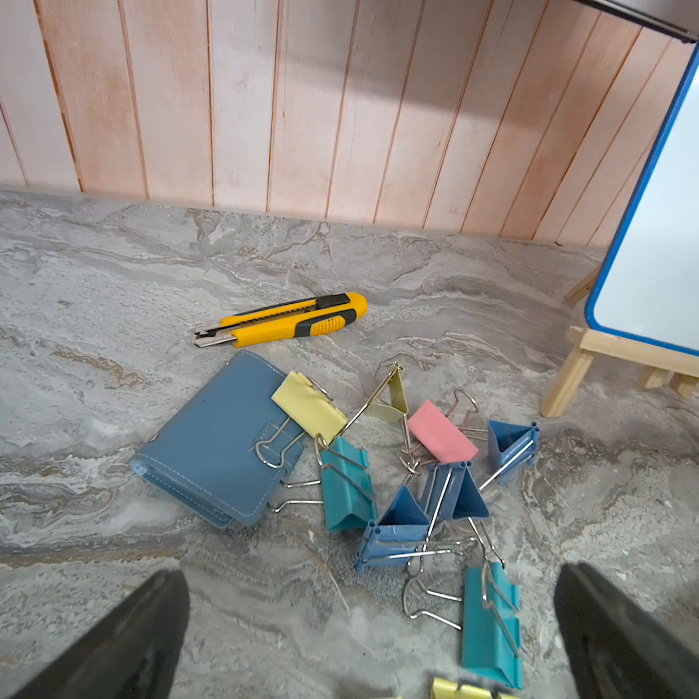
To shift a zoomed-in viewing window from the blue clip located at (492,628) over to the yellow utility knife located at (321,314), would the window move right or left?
Left.
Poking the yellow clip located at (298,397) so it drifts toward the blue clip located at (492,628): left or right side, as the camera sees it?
Left.
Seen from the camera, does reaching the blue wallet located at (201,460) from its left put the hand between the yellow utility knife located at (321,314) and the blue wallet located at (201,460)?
No.
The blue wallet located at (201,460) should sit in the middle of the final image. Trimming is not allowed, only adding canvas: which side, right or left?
Left.
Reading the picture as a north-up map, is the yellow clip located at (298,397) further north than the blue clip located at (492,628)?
Yes.
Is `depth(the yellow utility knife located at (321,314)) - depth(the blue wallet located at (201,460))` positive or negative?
Positive.
